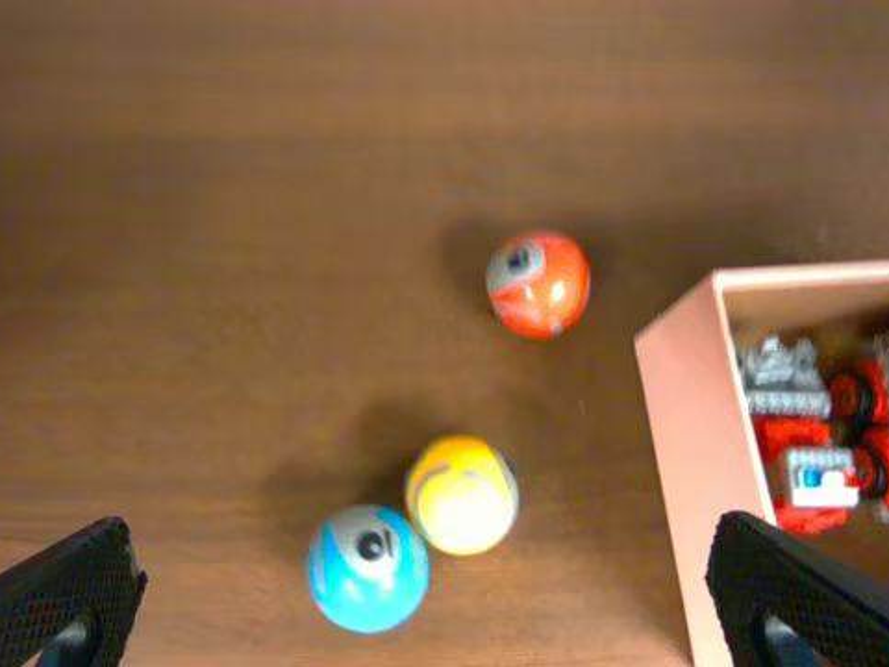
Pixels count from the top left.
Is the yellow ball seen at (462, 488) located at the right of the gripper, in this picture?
Yep.
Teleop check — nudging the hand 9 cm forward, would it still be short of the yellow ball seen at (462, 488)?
Yep.
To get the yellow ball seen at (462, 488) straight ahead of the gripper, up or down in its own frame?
Down.
